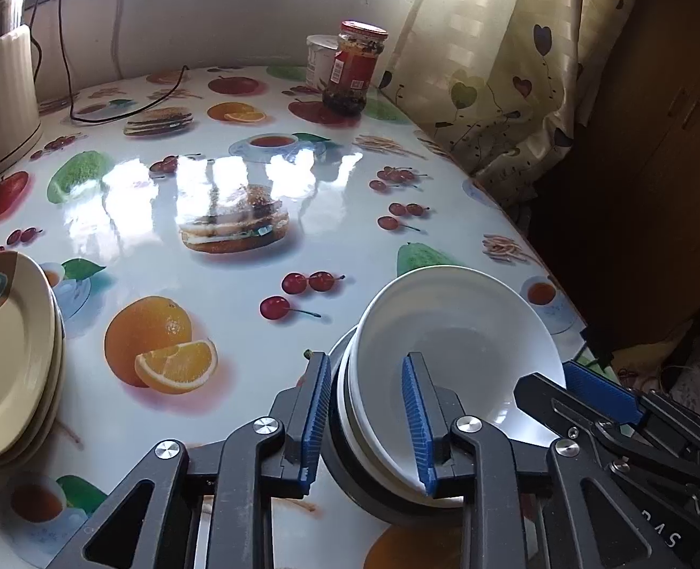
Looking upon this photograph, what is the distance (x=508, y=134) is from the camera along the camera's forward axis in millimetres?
569

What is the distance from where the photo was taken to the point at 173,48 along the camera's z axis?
1.344 ft

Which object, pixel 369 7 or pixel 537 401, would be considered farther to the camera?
pixel 369 7

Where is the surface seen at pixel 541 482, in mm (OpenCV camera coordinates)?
(47, 49, 60)

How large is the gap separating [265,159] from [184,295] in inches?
7.12

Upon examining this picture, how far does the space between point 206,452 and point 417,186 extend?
34.1 cm

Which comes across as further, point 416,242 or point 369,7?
point 369,7

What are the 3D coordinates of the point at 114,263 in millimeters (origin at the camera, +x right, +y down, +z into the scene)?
(-182, -15, 205)

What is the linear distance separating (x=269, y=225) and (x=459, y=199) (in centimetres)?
22.1

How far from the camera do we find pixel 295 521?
5.68 inches

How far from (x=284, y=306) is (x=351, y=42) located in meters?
0.36

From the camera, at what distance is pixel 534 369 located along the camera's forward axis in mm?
150

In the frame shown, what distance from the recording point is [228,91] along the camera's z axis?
41.3cm

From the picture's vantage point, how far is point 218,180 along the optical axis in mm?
286

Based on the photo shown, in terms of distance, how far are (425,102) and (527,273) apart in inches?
16.01

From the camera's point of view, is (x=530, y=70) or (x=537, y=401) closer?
(x=537, y=401)

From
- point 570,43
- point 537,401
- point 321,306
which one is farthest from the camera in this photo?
point 570,43

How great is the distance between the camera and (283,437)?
80 millimetres

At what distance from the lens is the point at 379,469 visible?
108mm

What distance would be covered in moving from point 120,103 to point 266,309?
0.42 meters

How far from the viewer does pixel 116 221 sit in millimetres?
227

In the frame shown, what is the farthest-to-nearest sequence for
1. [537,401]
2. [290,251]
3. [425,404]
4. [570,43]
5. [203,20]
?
[203,20], [570,43], [290,251], [537,401], [425,404]

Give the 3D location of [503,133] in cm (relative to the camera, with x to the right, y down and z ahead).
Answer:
(31.0, -30.8, 56.6)
